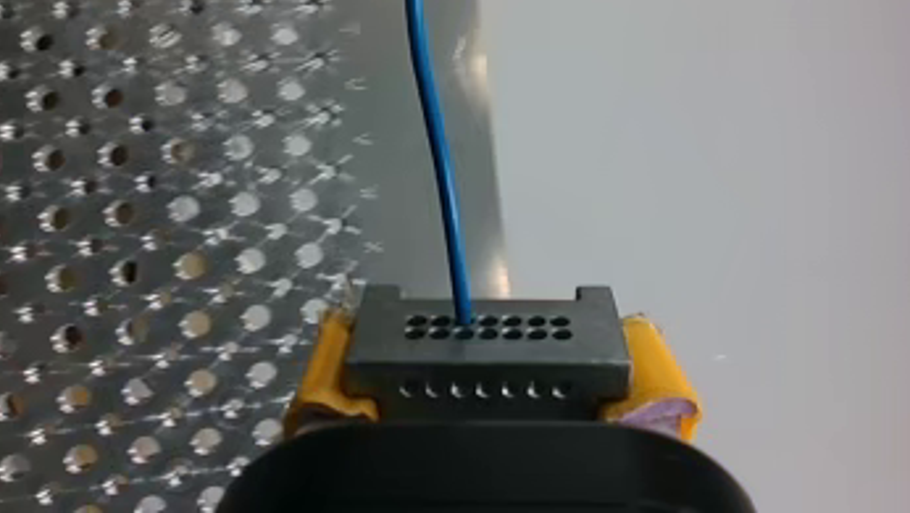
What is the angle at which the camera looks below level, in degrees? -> 79
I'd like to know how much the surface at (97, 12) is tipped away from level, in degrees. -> 1
